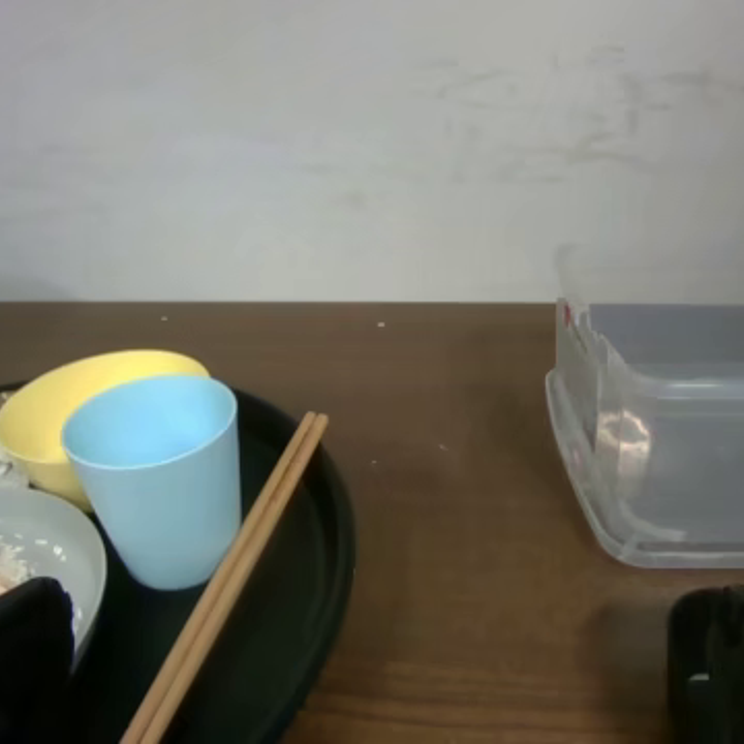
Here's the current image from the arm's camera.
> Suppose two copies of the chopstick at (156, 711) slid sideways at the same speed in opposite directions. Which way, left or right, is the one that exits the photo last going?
Right
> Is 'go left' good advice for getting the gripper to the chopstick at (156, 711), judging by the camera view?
Yes
